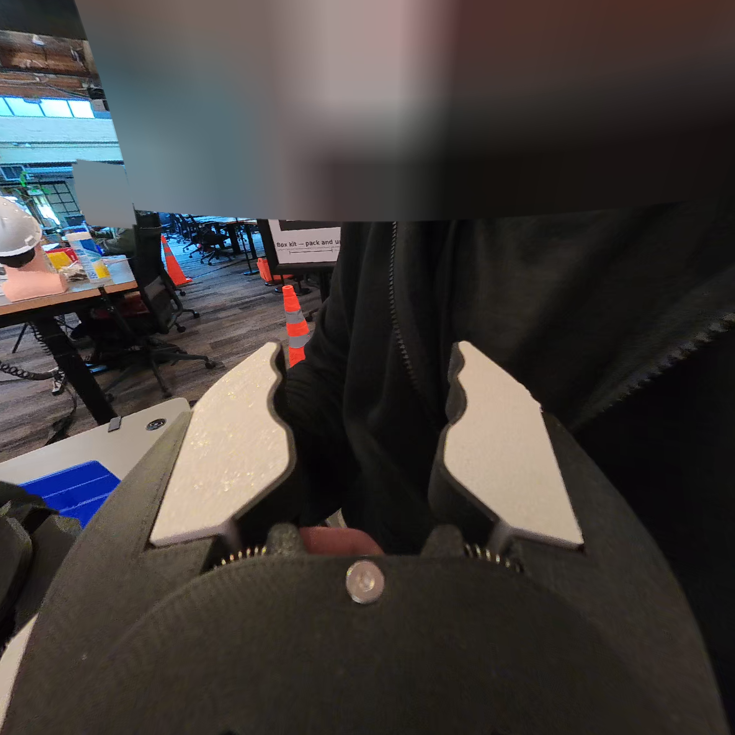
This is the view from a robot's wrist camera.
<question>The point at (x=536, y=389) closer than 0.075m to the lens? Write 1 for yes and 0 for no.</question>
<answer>0</answer>
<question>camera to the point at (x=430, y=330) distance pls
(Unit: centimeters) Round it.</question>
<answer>The point at (x=430, y=330) sits about 21cm away.</answer>
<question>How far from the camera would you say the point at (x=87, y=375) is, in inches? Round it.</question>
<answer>I'd say 59in.</answer>
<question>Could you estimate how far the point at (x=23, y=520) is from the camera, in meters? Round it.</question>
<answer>The depth is 0.12m.</answer>
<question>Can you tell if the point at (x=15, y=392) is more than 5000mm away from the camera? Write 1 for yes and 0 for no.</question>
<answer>0</answer>
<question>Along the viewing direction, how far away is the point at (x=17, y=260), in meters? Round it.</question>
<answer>Maybe 1.18m.</answer>
